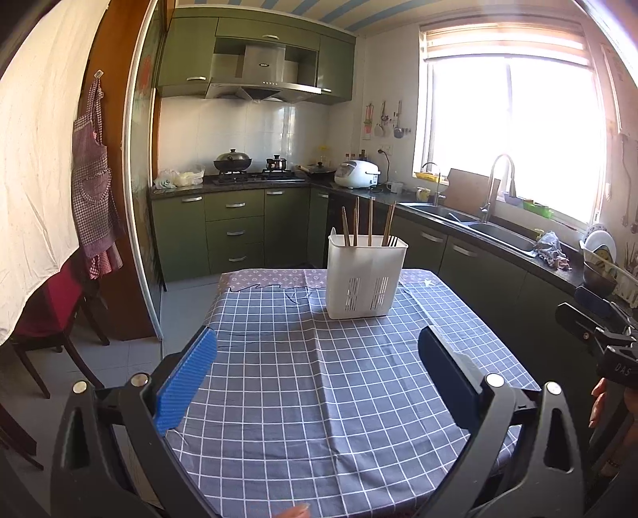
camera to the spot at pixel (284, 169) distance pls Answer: The camera is 2.063 m from the spot at pixel (284, 169).
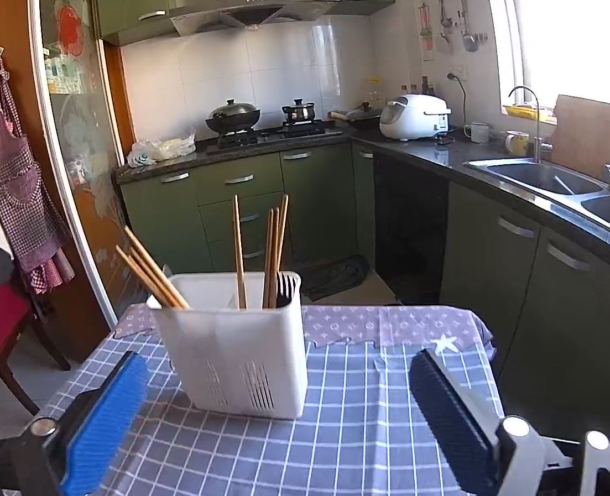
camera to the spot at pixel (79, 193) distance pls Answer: The camera is 1.167 m from the spot at pixel (79, 193).
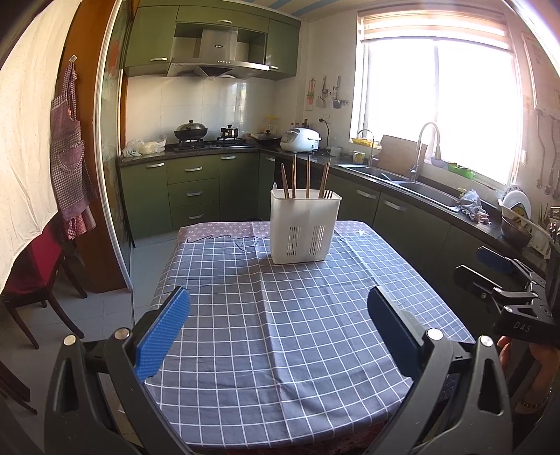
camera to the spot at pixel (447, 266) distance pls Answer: The camera is 0.724 m from the spot at pixel (447, 266).
